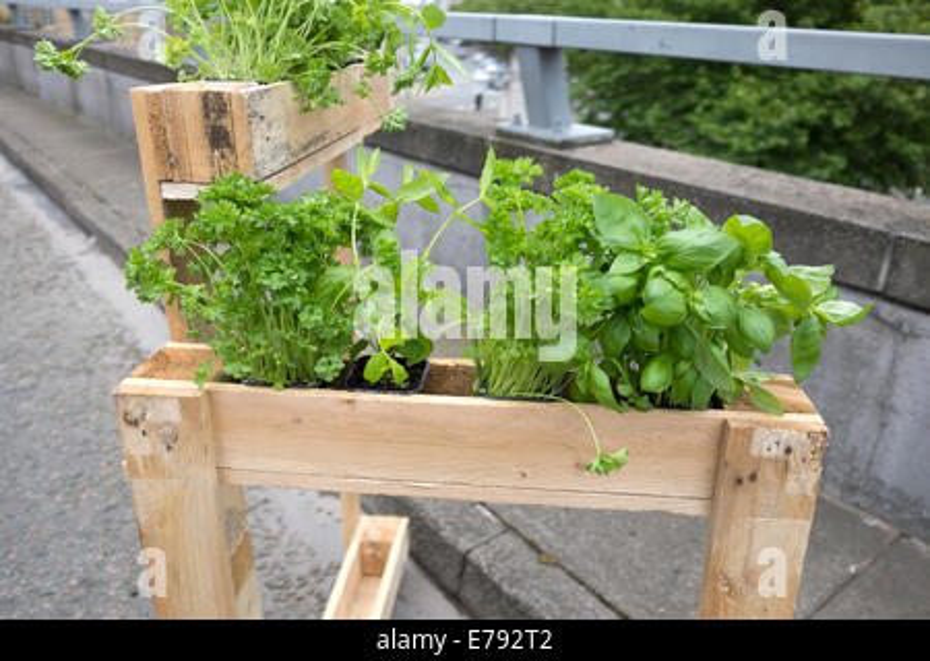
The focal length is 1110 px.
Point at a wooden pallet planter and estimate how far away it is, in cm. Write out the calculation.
Location: (463, 463)
Endpoints: (129, 451), (817, 488)
Size in pixels = sqrt((817 - 129)**2 + (488 - 451)**2) = 689 px
True size ~ 67.6 cm
Depth = focal length * true size / size in pixels = 1110 * 67.6 / 689 = 108.9 cm
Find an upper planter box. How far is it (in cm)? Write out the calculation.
Location: (249, 129)
Endpoints: (139, 137), (391, 108)
Size in pixels = sqrt((391 - 139)**2 + (137 - 108)**2) = 254 px
True size ~ 25.8 cm
Depth = focal length * true size / size in pixels = 1110 * 25.8 / 254 = 112.7 cm
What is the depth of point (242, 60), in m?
1.209
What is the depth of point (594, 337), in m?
1.044
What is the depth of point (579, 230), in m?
1.028
